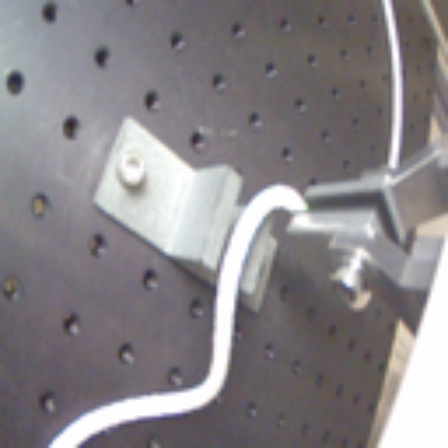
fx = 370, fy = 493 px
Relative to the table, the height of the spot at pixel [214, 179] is 2.1 centimeters.
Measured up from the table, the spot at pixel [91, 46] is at 0.0 centimeters.
